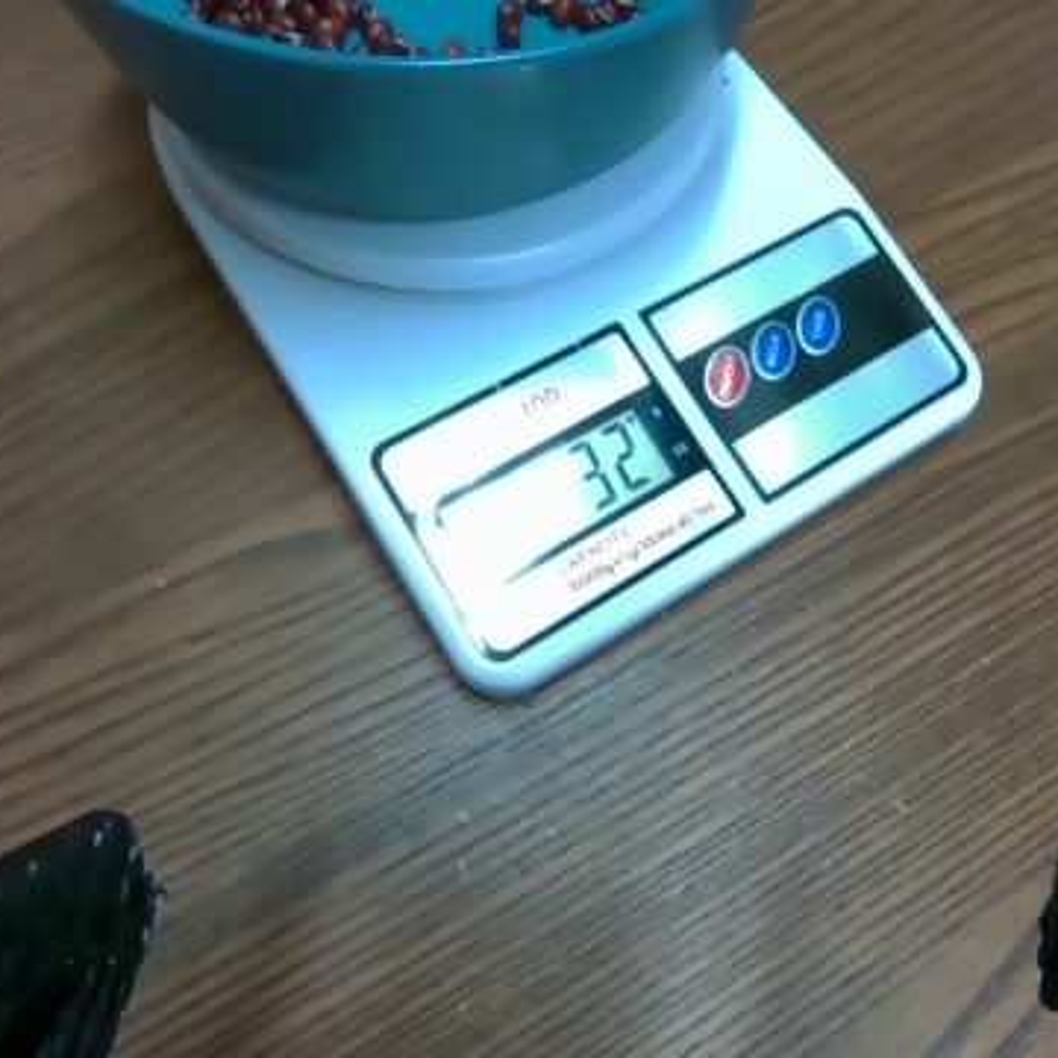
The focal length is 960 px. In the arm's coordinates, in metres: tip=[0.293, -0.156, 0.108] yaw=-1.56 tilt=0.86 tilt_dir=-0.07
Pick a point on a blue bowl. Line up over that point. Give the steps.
Blue bowl: pixel (383, 136)
Going straight down, the gripper lands at: (562, 901)
Gap right in the picture ≈ -0.039 m
Gap up in the picture ≈ 0.119 m
Picture right, in the arm's axes = (cos(yaw), sin(yaw)) = (cos(-1.56), sin(-1.56)) = (0.011, -1.000)
Picture up, in the arm's axes = (-sin(yaw), cos(yaw)) = (1.000, 0.011)
Move = gap right · picture right + gap up · picture up = -0.039 · (0.011, -1.000) + 0.119 · (1.000, 0.011) = (0.119, 0.040) m
Target = tip + move = (0.293, -0.156) + (0.119, 0.040) = (0.412, -0.116) m
Length of the move = √(0.119² + 0.040²) = 0.126 m
Lined up before the move (within 0.02 m)? 0.126 ≥ 0.02, so no
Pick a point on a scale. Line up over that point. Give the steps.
Scale: pixel (603, 371)
Going straight down, the gripper lands at: (562, 901)
Gap right in the picture ≈ 0.004 m
Gap up in the picture ≈ 0.115 m
Picture right, in the arm's axes = (cos(yaw), sin(yaw)) = (cos(-1.56), sin(-1.56)) = (0.011, -1.000)
Picture up, in the arm's axes = (-sin(yaw), cos(yaw)) = (1.000, 0.011)
Move = gap right · picture right + gap up · picture up = 0.004 · (0.011, -1.000) + 0.115 · (1.000, 0.011) = (0.115, -0.003) m
Target = tip + move = (0.293, -0.156) + (0.115, -0.003) = (0.408, -0.159) m
Length of the move = √(0.115² + (-0.003)²) = 0.115 m
Lined up before the move (within 0.02 m)? 0.115 ≥ 0.02, so no
